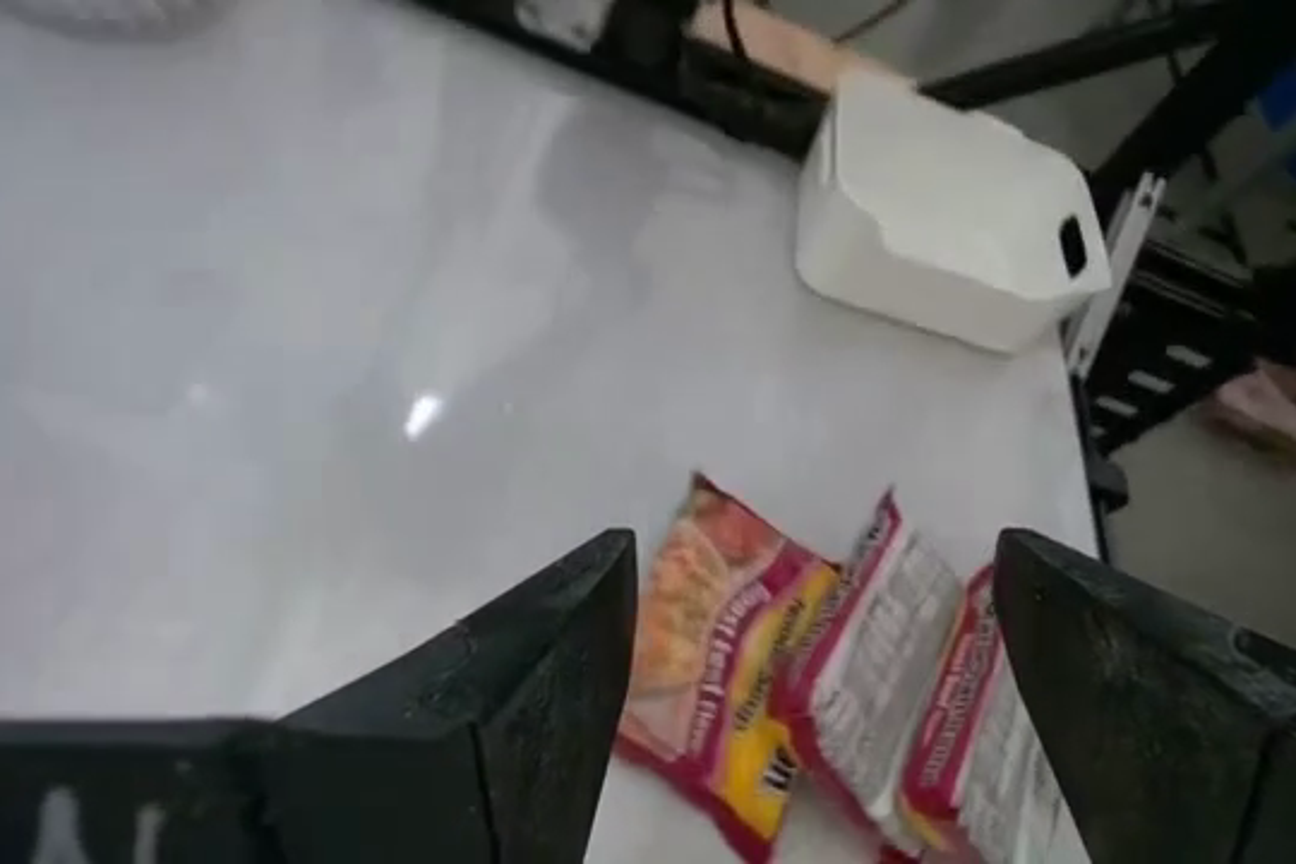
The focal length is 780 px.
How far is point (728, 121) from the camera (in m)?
0.550
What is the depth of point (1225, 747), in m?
0.063
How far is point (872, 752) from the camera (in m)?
0.313
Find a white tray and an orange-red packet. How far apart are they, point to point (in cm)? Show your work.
White tray: at (951, 205), depth ~ 53.5 cm
Orange-red packet: at (726, 680), depth ~ 32.5 cm
Difference in the image plane ~ 30.2 cm
Depth difference = 53.5 - 32.5 = 21.0 cm
Straight-line distance = sqrt(difference in the image plane**2 + depth difference**2) = sqrt(30.2**2 + 21.0**2) = 36.8 cm
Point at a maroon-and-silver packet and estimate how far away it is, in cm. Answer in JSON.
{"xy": [901, 718], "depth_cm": 33.0}
